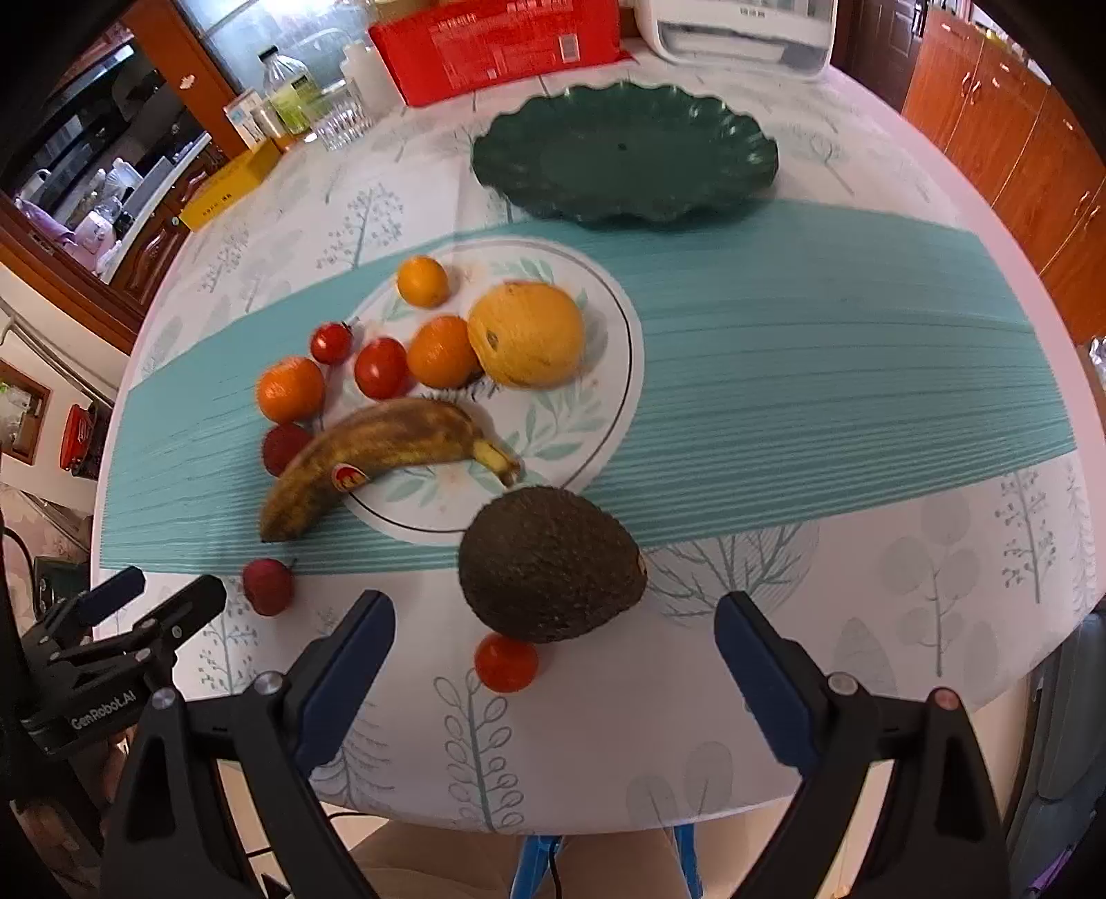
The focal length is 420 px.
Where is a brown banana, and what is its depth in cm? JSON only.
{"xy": [405, 432], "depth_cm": 19.0}
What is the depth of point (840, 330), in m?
0.20
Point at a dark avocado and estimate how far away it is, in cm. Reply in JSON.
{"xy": [547, 566], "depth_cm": 13.9}
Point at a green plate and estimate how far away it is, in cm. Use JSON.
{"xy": [585, 154], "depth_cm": 26.5}
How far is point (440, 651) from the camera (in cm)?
18.7
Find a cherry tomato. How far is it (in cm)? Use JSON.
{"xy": [504, 663], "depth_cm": 16.0}
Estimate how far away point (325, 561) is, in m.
0.21
